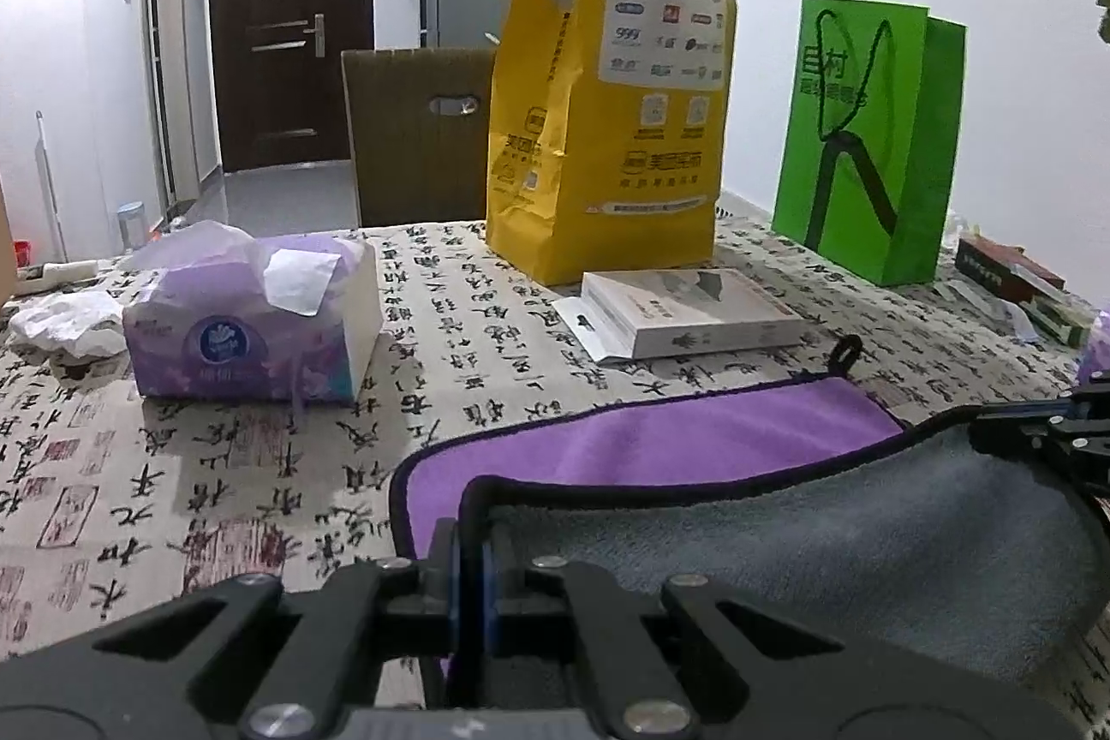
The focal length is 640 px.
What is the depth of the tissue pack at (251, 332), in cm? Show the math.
Actual size: about 8.9 cm
Edges: (249, 400), (256, 237)
Size in pixels = sqrt((256 - 249)^2 + (400 - 237)^2) = 163 px
Depth = focal length * actual size / size in pixels = 640 * 8.9 / 163 = 34.9 cm
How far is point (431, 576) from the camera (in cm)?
10.4
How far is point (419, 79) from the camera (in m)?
1.076
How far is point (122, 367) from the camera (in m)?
0.385
